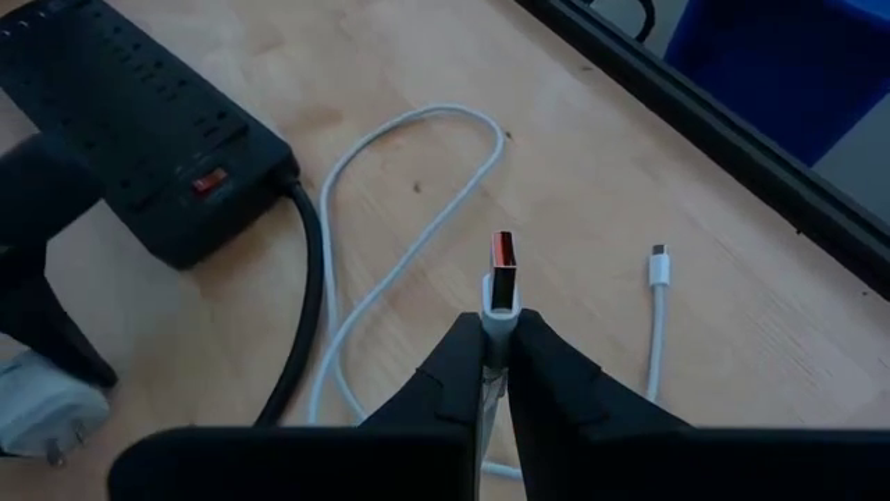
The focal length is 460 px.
(1) Under 16 cm from my fingertips to the black power strip @ column 181, row 155?
Solution: No
